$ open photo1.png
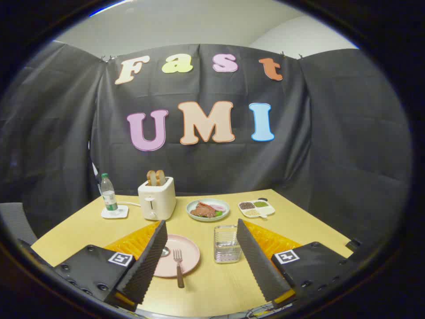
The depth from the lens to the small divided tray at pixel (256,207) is 63.3 centimetres.
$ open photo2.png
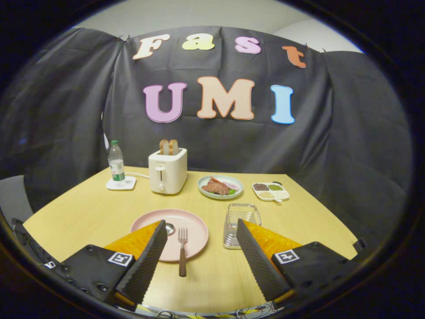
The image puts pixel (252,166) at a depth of 90.8 centimetres.
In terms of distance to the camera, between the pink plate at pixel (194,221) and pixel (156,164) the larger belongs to pixel (156,164).
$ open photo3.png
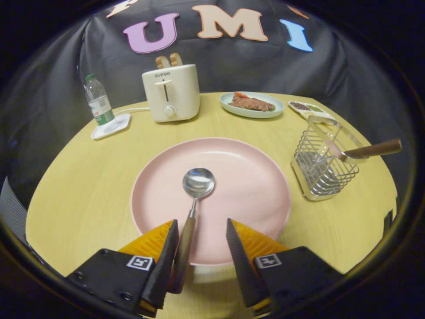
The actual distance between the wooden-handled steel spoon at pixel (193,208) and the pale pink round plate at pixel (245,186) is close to 8.2 centimetres.
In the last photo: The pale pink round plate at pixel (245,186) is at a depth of 19.9 centimetres.
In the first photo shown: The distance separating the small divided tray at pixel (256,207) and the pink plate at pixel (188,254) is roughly 41.4 centimetres.
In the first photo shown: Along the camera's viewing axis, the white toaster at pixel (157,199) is 51.3 centimetres out.
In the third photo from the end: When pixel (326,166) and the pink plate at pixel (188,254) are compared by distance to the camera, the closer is the pink plate at pixel (188,254).
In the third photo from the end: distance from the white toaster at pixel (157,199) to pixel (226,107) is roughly 74.1 centimetres
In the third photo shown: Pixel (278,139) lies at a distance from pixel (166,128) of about 27.0 centimetres.
